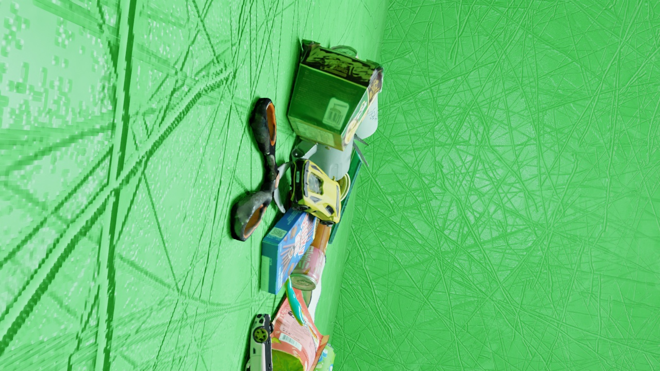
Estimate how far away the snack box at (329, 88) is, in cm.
65.3
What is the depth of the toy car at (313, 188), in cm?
68.2
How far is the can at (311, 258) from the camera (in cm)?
87.5
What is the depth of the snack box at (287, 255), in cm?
68.7
